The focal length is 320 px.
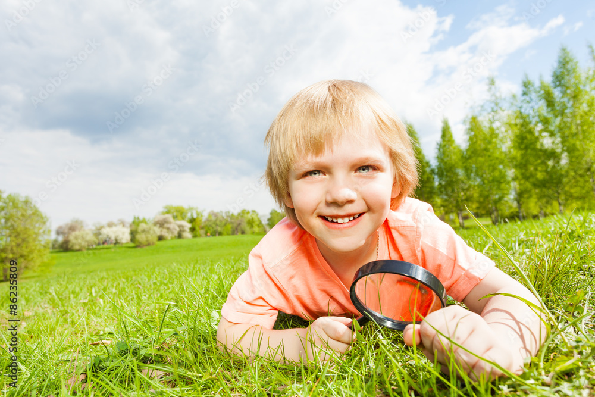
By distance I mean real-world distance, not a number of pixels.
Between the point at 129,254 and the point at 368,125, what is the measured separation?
44.5m

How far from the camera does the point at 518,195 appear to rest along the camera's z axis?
29656 millimetres

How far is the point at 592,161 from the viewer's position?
23656 millimetres

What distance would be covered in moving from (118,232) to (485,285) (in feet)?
180

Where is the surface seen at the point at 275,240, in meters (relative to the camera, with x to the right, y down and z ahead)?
(-0.17, 0.32, 2.49)

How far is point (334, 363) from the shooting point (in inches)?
65.0

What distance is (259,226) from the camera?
4469cm

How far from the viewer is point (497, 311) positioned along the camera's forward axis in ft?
5.15

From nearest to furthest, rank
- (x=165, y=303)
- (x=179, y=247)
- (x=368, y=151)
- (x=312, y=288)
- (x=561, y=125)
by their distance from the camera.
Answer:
(x=368, y=151) → (x=312, y=288) → (x=165, y=303) → (x=561, y=125) → (x=179, y=247)

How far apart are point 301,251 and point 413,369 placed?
1.16 m

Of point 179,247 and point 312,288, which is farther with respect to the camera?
point 179,247

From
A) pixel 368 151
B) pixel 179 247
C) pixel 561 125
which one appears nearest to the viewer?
pixel 368 151

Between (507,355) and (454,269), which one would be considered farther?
(454,269)

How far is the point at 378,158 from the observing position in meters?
1.97

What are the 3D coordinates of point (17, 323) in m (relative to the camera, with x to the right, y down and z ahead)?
(-3.30, 1.47, 3.77)

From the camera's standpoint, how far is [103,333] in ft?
8.91

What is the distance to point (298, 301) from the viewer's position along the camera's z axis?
2.44 meters

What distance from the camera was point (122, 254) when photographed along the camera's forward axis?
40.8m

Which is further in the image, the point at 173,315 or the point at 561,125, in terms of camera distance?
the point at 561,125

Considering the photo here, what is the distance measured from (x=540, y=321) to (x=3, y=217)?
28649mm

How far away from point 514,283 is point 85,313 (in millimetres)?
3648

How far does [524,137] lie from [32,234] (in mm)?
39144

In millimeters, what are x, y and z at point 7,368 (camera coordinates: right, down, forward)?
(-1972, 1153, 2176)
